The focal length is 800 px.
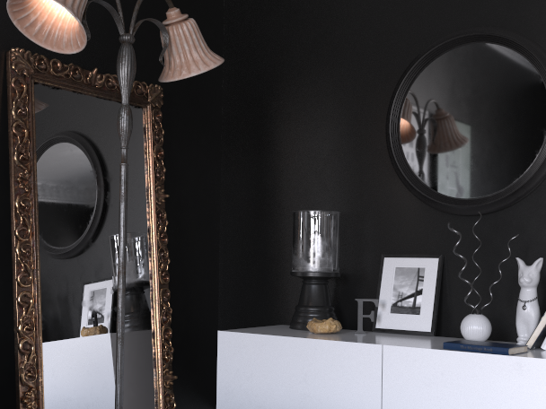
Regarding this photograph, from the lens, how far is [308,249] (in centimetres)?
413

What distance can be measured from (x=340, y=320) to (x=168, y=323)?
36.8 inches

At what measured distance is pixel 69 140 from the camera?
3.85 meters

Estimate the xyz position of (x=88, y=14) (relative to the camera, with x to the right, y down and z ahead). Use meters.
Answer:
(-0.93, -0.96, 4.05)

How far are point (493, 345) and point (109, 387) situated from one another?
185cm

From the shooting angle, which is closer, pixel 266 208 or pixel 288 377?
pixel 288 377

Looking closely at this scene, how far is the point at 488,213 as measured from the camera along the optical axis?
3.89m

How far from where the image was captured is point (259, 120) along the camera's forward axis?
4739mm

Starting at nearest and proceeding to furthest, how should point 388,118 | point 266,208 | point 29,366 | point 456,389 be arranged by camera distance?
point 456,389 → point 29,366 → point 388,118 → point 266,208

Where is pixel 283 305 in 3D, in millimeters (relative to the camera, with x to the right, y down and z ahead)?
(59, 580, 4549)

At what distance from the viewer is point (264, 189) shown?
4.68 meters

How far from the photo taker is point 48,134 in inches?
148

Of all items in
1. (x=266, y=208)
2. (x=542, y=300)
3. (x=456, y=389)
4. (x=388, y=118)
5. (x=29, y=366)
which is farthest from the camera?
(x=266, y=208)

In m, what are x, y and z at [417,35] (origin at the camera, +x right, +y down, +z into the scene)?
(0.74, -0.87, 4.18)

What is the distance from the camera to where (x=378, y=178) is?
4.25 metres

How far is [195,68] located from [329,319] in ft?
4.48

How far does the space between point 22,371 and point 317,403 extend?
1.33 meters

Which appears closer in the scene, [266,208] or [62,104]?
[62,104]

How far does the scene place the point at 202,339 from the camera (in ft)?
15.4

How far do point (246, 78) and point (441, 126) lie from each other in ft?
4.35

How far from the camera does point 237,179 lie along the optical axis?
15.8 ft

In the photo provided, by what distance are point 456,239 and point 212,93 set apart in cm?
176

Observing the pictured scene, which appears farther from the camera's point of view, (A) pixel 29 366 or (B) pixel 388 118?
(B) pixel 388 118
